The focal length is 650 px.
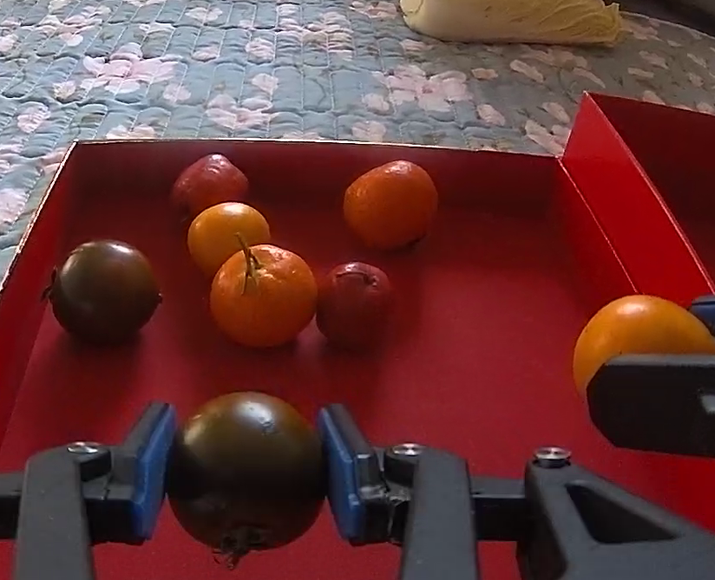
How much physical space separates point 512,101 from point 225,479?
37.1 centimetres

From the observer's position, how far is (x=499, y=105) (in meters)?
0.417

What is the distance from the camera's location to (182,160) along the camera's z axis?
0.290m

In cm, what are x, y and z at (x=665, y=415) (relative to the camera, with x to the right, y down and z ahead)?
(5.9, 2.4, 11.2)

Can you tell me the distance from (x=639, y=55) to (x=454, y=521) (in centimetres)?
57.2

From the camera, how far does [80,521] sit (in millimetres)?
76

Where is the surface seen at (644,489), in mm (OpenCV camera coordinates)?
(107, 72, 213)

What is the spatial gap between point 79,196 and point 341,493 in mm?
223

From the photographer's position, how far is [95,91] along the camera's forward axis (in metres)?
0.376

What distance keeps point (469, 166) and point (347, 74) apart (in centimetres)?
15.9

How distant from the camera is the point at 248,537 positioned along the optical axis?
0.419 feet

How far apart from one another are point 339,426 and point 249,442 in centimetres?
1.9

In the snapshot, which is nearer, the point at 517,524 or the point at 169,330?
the point at 517,524

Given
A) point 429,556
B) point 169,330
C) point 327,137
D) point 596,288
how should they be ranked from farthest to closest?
point 327,137 > point 596,288 > point 169,330 > point 429,556

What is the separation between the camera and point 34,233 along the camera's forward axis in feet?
0.754

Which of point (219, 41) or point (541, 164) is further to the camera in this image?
point (219, 41)

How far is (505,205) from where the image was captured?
0.321m

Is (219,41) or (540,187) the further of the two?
(219,41)

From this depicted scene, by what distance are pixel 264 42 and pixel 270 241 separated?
235mm

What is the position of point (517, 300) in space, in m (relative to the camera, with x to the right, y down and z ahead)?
(0.070, 0.005, 0.279)

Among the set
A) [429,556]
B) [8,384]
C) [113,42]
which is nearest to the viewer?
[429,556]

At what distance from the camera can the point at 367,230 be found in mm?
278

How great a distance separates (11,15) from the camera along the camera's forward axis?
46.1 centimetres
